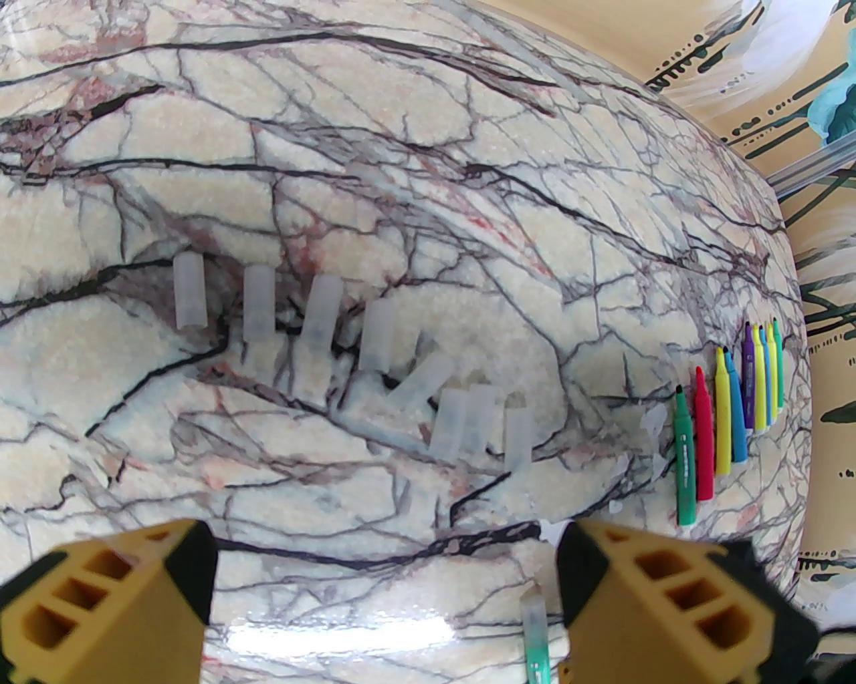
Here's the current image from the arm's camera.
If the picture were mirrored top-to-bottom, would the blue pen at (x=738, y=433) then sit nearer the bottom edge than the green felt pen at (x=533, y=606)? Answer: Yes.
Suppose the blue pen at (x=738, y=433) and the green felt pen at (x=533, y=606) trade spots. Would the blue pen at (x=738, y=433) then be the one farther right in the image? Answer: No.
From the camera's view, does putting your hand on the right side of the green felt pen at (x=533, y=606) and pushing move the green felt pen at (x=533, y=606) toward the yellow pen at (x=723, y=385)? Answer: No.
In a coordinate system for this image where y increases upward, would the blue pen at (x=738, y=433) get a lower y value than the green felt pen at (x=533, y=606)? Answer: No.
